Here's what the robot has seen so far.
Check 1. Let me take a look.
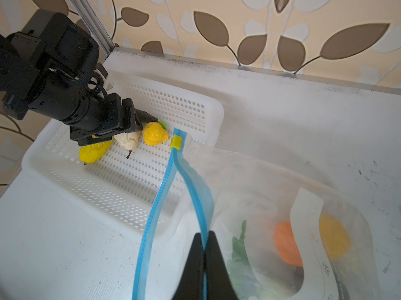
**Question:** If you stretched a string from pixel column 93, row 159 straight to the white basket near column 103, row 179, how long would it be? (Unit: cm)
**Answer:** 5.0

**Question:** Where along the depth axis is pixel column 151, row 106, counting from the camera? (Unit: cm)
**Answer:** 43.4

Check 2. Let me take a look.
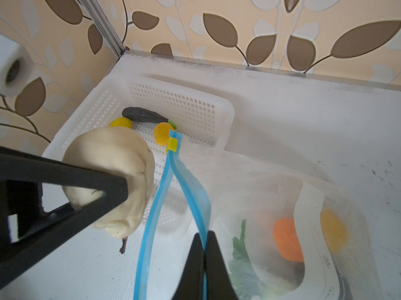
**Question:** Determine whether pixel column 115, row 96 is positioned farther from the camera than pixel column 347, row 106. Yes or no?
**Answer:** Yes.

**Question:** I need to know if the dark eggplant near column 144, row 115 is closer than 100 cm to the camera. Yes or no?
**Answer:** Yes.

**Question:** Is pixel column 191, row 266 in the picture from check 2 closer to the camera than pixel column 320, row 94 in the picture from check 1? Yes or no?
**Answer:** Yes.

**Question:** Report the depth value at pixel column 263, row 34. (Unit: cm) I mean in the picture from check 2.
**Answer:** 43.0

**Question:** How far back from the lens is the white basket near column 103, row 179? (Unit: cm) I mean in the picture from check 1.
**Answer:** 40.7

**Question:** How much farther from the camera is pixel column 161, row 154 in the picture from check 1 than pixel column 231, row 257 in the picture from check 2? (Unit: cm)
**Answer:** 10.9

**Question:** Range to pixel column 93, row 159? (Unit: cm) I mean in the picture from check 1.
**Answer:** 40.7

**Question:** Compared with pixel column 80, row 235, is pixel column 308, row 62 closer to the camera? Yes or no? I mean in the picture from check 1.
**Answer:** No.

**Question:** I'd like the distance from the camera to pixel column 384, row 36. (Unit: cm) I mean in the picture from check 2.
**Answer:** 34.0

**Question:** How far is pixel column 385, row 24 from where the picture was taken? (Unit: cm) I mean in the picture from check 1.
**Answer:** 32.0

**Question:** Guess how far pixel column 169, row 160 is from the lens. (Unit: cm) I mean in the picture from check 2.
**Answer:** 11.7

